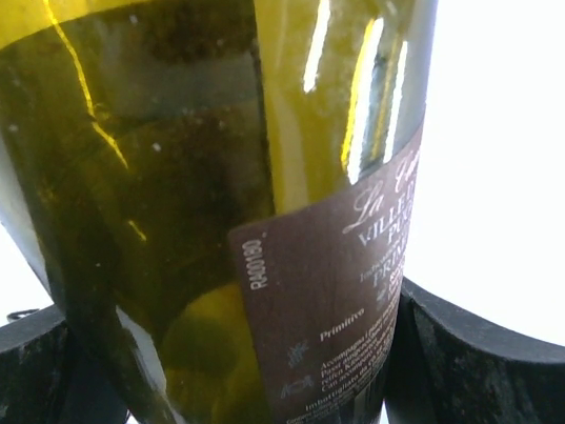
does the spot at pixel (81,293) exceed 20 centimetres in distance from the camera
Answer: no
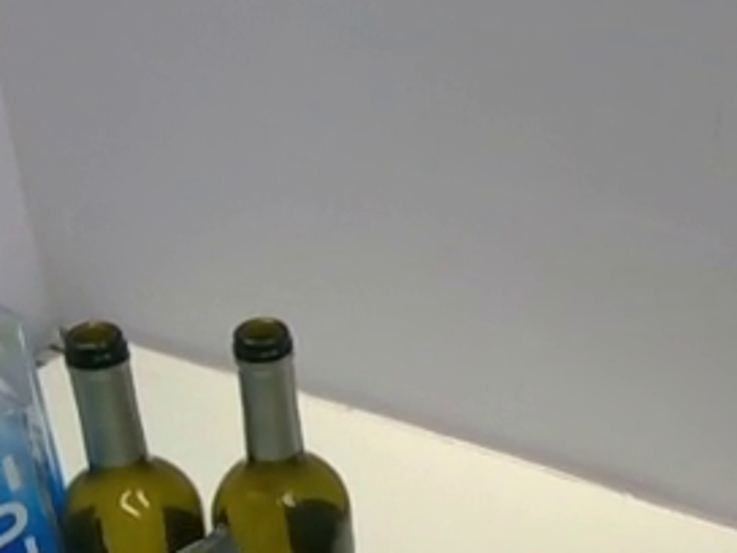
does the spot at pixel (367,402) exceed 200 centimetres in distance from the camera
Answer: no
